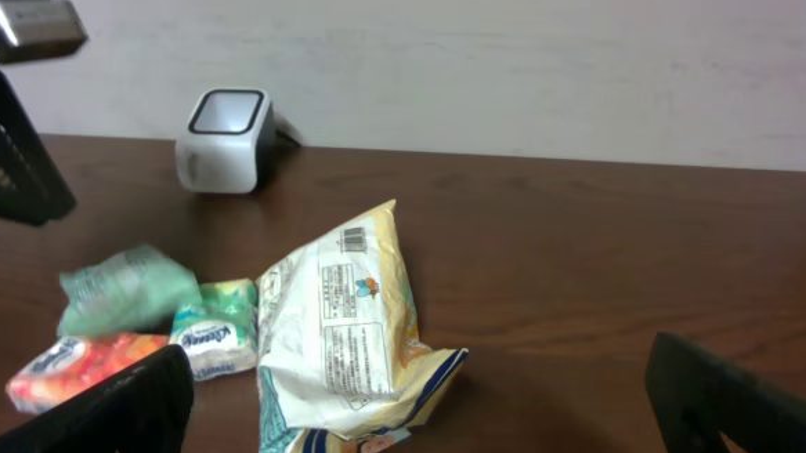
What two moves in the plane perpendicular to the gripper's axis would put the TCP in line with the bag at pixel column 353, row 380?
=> left: 3.0 centimetres and down: 10.3 centimetres
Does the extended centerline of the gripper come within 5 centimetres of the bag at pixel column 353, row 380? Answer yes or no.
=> no
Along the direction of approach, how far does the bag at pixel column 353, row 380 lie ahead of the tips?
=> around 10.6 centimetres
